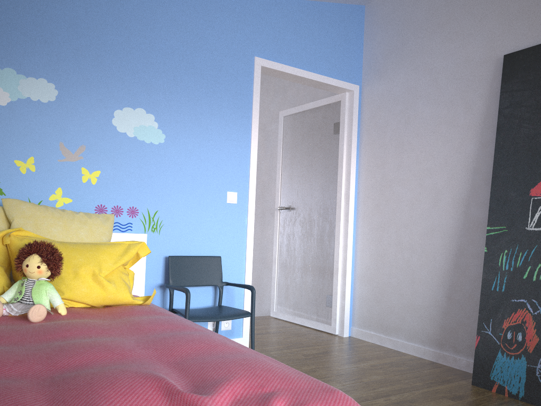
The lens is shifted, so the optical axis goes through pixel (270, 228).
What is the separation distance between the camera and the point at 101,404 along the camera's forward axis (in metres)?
1.02

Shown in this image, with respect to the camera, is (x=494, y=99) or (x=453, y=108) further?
(x=453, y=108)

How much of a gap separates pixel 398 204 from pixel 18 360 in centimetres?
290

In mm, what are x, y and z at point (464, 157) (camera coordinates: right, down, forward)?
(1300, -480, 3142)

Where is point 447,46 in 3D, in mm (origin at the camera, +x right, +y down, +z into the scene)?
(1245, -1281, 3286)

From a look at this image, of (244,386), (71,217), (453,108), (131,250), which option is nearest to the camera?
(244,386)

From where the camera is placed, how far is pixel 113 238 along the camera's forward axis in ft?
9.23

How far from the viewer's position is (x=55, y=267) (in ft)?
6.35

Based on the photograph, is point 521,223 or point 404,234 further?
point 404,234

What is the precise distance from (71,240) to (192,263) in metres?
0.89

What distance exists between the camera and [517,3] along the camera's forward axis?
2.87 m

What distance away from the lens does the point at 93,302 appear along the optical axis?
2.12 meters

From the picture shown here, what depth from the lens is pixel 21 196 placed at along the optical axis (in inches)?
103

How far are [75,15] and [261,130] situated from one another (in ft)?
9.22

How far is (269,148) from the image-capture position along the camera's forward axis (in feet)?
17.0

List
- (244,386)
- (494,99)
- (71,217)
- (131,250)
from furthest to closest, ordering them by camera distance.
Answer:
1. (494,99)
2. (71,217)
3. (131,250)
4. (244,386)

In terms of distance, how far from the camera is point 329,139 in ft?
13.6

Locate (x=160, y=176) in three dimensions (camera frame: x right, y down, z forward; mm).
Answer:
(-718, -338, 3050)

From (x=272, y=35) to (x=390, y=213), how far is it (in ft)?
5.34

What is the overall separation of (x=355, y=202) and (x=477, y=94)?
129cm

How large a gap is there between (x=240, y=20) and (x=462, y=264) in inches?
90.6

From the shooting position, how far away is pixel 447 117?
327 centimetres

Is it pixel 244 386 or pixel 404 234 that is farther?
pixel 404 234
